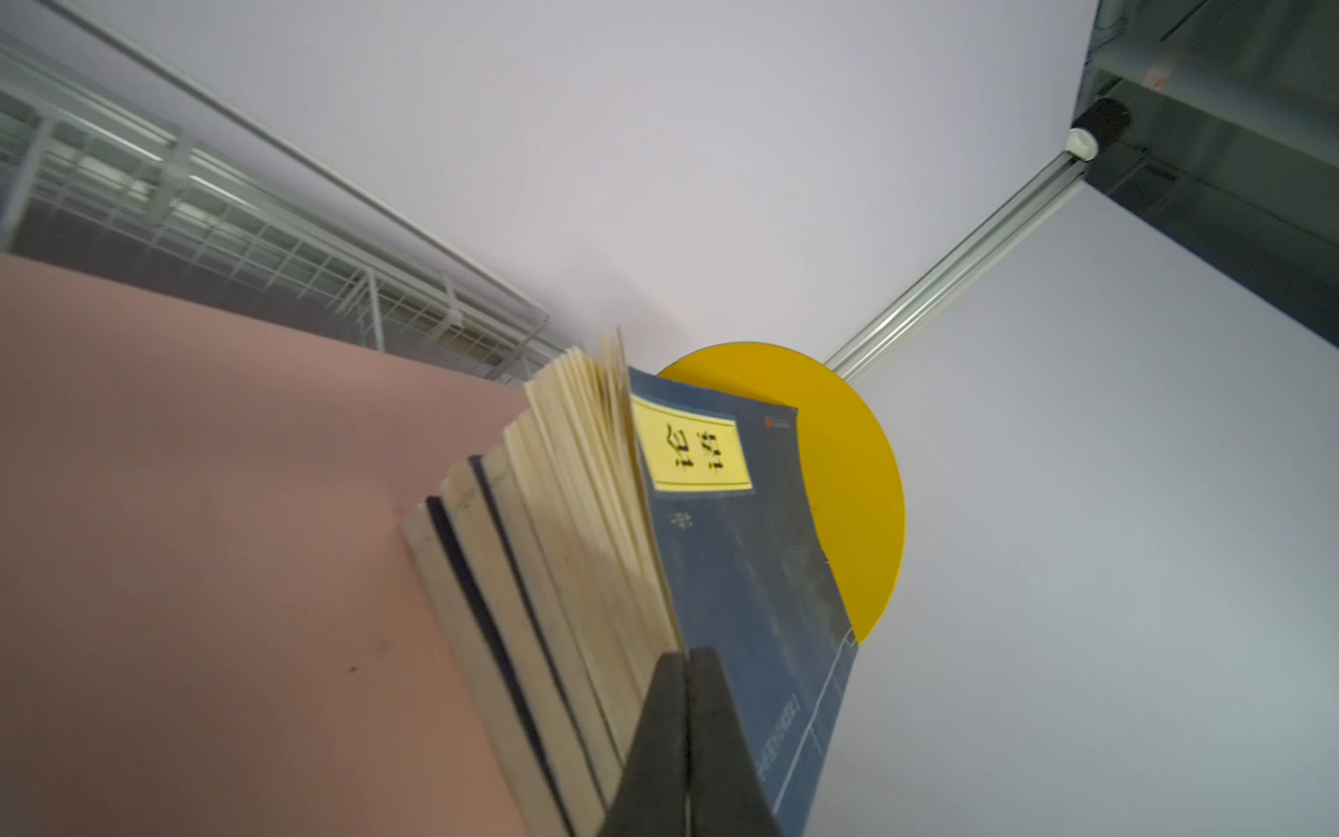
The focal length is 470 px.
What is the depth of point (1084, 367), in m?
0.530
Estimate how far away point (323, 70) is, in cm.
21.3
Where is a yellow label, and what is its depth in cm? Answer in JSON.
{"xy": [690, 443], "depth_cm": 16.4}
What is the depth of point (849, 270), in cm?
52.4
